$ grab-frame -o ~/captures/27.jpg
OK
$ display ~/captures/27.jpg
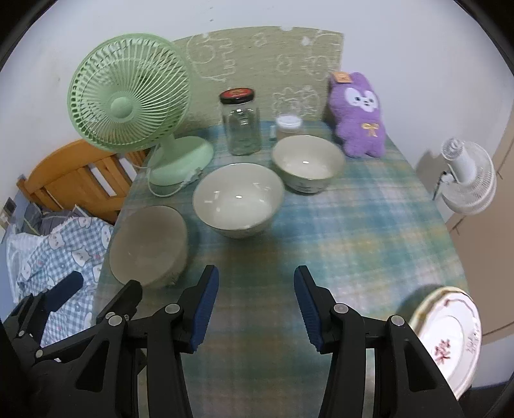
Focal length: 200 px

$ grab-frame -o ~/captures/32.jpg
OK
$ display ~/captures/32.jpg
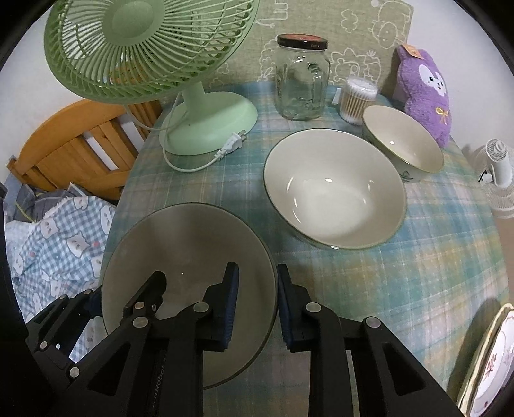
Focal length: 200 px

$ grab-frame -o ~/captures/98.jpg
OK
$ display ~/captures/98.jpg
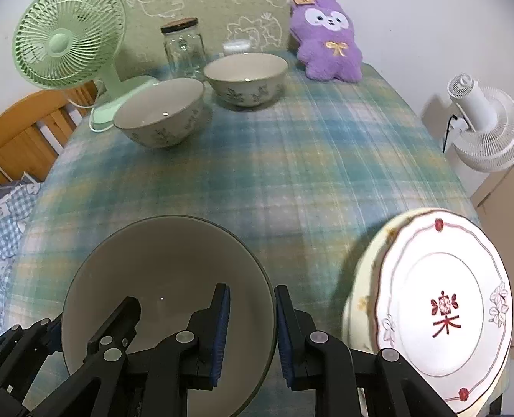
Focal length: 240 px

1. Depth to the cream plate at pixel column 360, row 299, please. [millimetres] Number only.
146
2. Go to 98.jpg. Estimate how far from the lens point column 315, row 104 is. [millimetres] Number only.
351
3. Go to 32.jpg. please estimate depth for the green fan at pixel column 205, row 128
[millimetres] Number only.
264
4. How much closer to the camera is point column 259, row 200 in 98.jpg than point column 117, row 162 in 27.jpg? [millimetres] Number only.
282
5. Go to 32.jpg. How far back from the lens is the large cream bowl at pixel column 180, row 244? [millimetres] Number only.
146
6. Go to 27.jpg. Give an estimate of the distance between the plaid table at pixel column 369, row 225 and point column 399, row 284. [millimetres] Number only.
113
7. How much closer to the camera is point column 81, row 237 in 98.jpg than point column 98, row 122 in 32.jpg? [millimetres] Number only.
102
